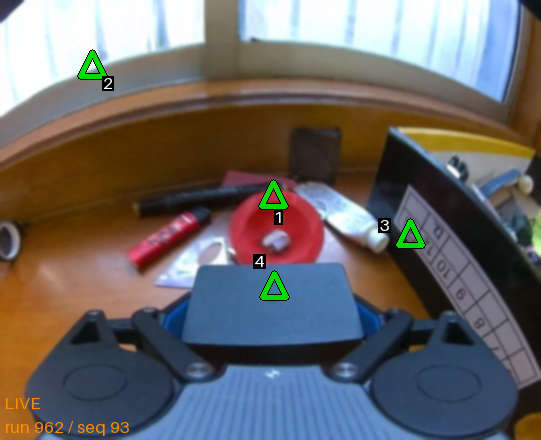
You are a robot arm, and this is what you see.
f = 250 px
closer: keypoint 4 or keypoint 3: Keypoint 4
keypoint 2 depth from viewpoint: 11 in
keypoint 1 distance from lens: 8 in
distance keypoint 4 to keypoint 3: 5 in
